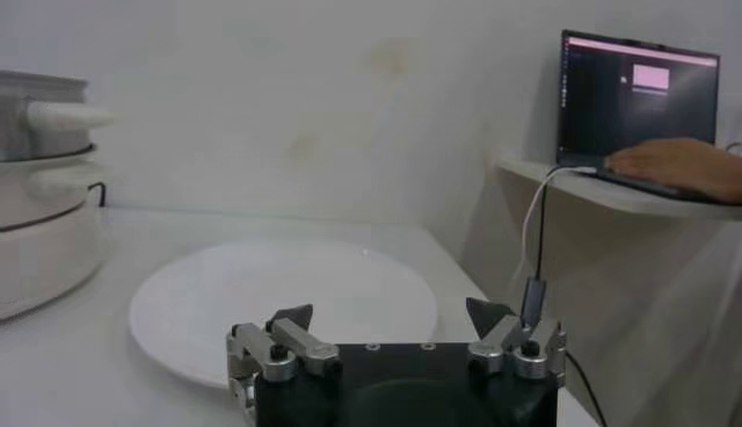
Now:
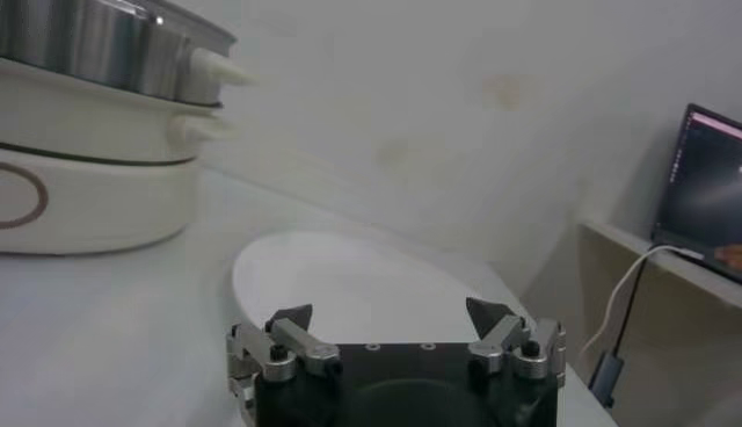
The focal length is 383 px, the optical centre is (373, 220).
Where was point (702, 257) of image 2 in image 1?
[594, 170]
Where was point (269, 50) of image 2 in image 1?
[151, 77]
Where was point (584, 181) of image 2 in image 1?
[489, 126]
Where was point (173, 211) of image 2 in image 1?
[70, 262]
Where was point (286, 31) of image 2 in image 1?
[163, 54]
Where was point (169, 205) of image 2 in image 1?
[62, 258]
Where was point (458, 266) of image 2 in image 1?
[390, 236]
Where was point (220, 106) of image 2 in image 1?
[93, 148]
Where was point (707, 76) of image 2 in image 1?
[573, 0]
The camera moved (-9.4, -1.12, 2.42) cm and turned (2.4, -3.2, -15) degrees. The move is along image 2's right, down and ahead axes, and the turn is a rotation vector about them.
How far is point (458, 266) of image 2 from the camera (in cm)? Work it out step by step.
In image 1: (390, 236)
Lens distortion: small
With the camera's turn undone = (390, 236) rotated by (-2.4, 3.2, 15) degrees = (404, 259)
Parallax in x = 404 - 458 = -54 px
Pixels from centre = 404 - 373 = 31 px
Depth = (focal length · move right - pixels from centre · move ahead) / parallax = (383 · (-9.4) - 31 · 2.42) / (-54) = (-3600.2 - 75.02) / (-54) = -3675.22 / (-54) = 68.1 cm
